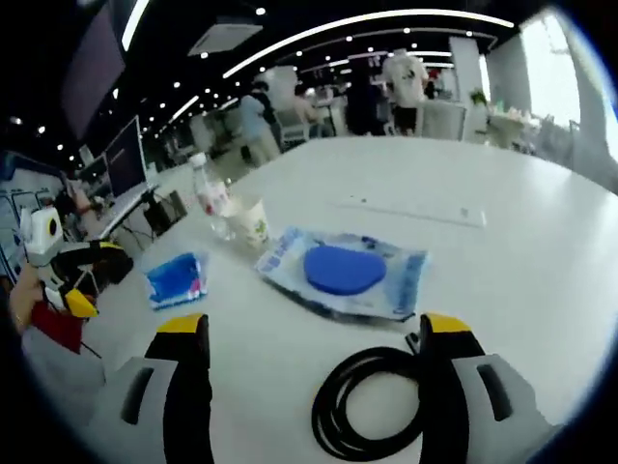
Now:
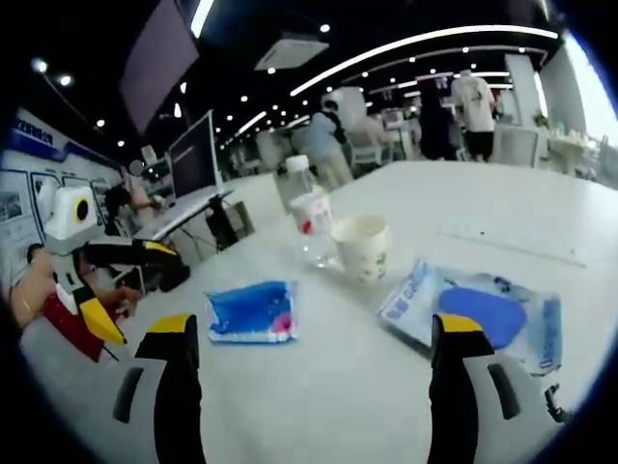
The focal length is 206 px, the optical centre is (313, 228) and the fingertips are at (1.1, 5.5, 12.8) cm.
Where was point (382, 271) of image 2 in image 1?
[265, 237]
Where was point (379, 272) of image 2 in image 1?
[261, 237]
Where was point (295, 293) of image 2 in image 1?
[205, 261]
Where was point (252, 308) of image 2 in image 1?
[178, 278]
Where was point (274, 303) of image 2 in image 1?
[191, 270]
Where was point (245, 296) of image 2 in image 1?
[170, 268]
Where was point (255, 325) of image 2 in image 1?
[180, 290]
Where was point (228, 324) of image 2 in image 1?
[162, 293]
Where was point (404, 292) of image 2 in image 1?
[275, 251]
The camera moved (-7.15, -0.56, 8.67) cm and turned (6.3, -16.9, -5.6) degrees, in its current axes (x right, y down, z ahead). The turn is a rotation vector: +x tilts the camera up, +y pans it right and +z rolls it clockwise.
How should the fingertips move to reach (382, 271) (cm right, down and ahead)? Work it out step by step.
Same point in image 1: (265, 237)
Lens distortion: too large to triangulate
Depth by eye ≈ 24.6 cm
Right of the camera ≈ 8.8 cm
Down from the camera ≈ 5.5 cm
Offset = (right, down, depth) - fingertips = (8.8, 5.5, 24.6) - (1.1, 5.5, 12.8) = (7.7, 0.0, 11.8) cm
Between the fingers? no
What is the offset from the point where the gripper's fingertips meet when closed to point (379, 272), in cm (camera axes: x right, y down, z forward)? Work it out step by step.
Same point in image 1: (261, 237)
Lens distortion: too large to triangulate
Depth by eye ≈ 24.2 cm
Right of the camera ≈ 8.3 cm
Down from the camera ≈ 5.5 cm
Offset = (right, down, depth) - fingertips = (8.3, 5.5, 24.2) - (1.1, 5.5, 12.8) = (7.2, 0.0, 11.4) cm
Between the fingers? no
